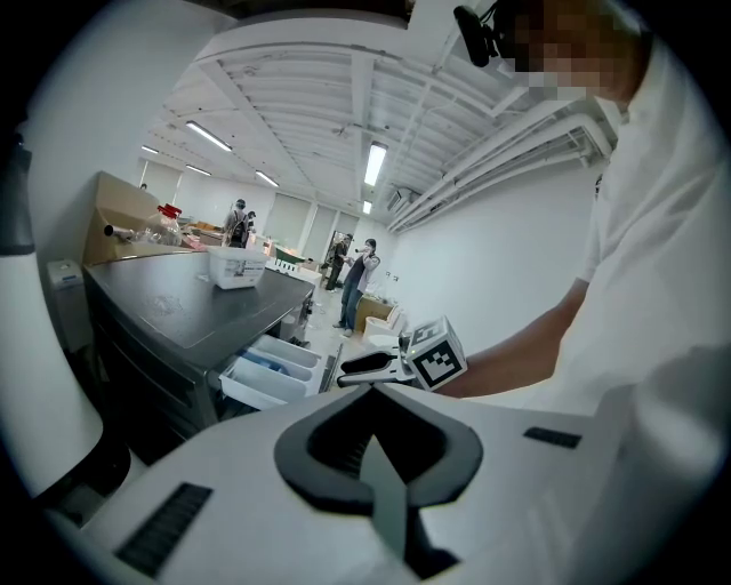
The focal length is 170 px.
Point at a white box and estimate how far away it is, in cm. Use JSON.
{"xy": [435, 354], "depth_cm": 20.2}
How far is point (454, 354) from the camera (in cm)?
20.0
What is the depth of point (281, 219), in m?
4.32
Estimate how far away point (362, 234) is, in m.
4.54
